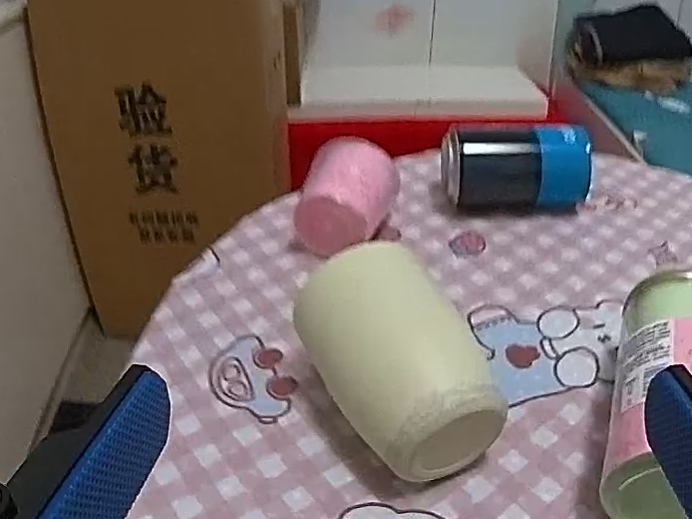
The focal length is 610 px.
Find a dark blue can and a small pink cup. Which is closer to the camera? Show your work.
Dark blue can: at (514, 167), depth ≈ 45.6 cm
Small pink cup: at (344, 193), depth ≈ 40.8 cm
Compare the depths: 40.8 < 45.6
Closer: small pink cup
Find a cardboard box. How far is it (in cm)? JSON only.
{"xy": [165, 115], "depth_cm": 102.8}
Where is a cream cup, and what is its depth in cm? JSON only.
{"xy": [395, 372], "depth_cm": 25.6}
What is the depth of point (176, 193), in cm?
111.0
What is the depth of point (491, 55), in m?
1.79
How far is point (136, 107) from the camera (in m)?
1.01
